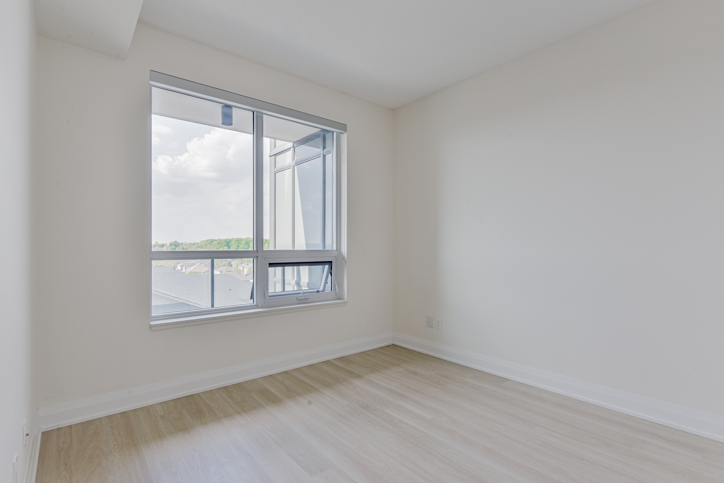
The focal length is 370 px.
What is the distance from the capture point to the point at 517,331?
3.10m

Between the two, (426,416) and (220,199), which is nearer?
(426,416)

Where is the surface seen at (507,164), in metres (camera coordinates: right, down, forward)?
(1.27, -0.68, 3.20)

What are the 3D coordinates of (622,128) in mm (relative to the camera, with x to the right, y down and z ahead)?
(1810, -785, 2539)

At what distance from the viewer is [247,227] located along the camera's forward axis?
3193mm

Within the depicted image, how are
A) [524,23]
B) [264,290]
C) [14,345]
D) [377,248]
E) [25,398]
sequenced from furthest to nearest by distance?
[377,248], [264,290], [524,23], [25,398], [14,345]

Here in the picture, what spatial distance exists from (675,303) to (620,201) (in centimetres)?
73

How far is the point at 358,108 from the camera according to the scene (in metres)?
3.97

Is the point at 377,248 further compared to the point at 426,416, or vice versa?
the point at 377,248

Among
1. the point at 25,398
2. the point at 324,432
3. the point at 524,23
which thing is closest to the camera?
the point at 25,398

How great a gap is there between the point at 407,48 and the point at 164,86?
189cm

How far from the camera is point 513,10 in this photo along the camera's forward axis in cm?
249

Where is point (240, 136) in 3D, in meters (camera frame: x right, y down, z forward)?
(-1.05, -0.91, 3.16)

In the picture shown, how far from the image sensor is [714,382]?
7.09ft

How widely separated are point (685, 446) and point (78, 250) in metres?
3.83

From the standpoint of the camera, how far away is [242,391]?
9.24 feet

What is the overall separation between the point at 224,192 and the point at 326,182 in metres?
1.12

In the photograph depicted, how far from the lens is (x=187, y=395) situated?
2740 millimetres

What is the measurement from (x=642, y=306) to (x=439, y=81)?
2.55m

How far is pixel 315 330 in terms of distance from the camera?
355 cm

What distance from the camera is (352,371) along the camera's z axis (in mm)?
3277

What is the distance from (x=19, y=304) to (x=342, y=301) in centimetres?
256

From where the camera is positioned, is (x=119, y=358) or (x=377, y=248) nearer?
(x=119, y=358)
